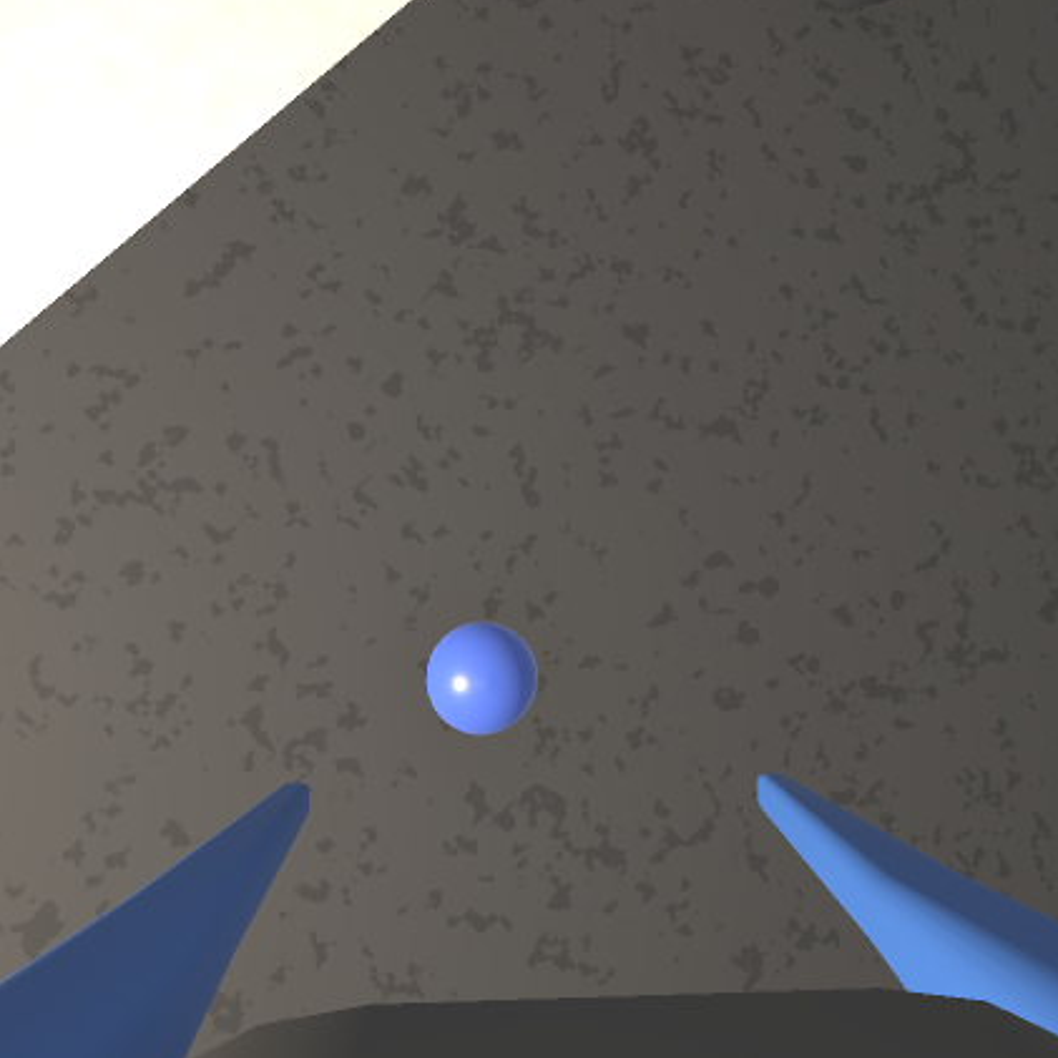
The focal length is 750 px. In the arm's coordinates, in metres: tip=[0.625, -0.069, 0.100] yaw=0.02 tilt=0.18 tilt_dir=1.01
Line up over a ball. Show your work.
Ball: pixel (481, 677)
Where the gripper would land: (482, 706)
Offset right in the image ≈ -0.001 m
Offset up in the image ≈ 0.011 m
Image right, in the arm's axes = (cos(yaw), sin(yaw)) = (cos(0.02), sin(0.02)) = (1.000, 0.020)
Image up, in the arm's axes = (-sin(yaw), cos(yaw)) = (-0.020, 1.000)
Move = offset right * image right + offset up * image up = -0.001 * (1.000, 0.020) + 0.011 * (-0.020, 1.000) = (-0.001, 0.011) m
Target = tip + move = (0.625, -0.069) + (-0.001, 0.011) = (0.624, -0.058) m
Length of the move = sqrt((-0.001)^2 + 0.011^2) = 0.011 m
Lined up already (within 0.02 m)? 0.011 < 0.02, so yes
